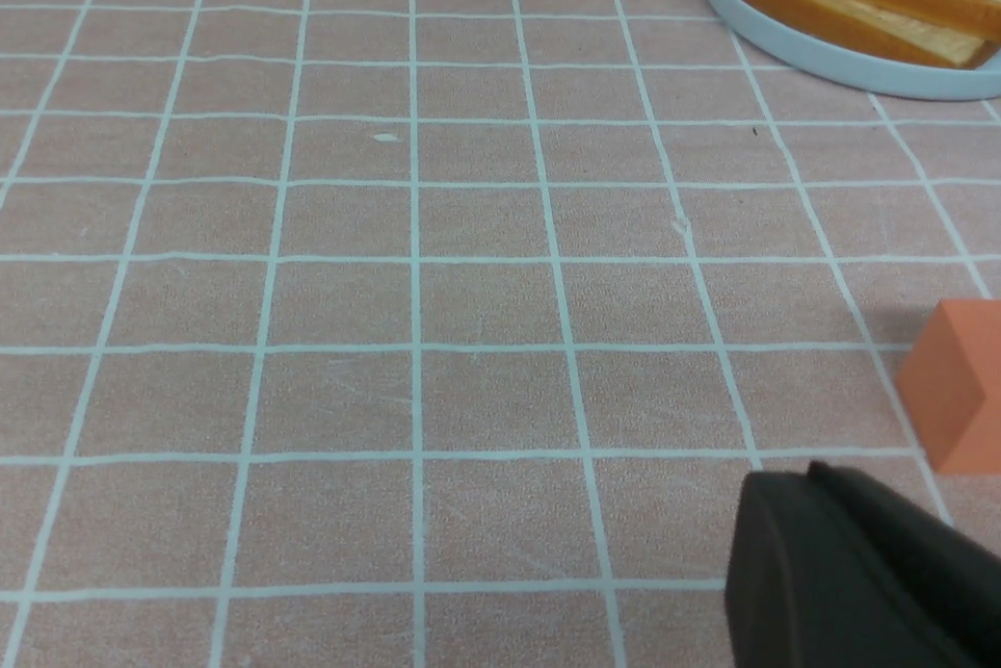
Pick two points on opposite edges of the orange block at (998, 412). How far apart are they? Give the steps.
Real span ≈ 4.9 cm
Endpoints: (998, 300), (998, 474)
Span in pixels = 474 − 300 = 174 px
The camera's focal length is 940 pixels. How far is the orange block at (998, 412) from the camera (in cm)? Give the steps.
Distance from the camera = focal length × real span / span in pixels = 940 × 4.9 / 174 = 26.5 cm
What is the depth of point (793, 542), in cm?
9.4
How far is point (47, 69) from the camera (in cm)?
38.1
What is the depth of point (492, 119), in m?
0.37
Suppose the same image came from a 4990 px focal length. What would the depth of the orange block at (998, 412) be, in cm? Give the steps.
Distance from the camera = focal length × real span / span in pixels = 4990 × 4.9 / 174 = 140.5 cm
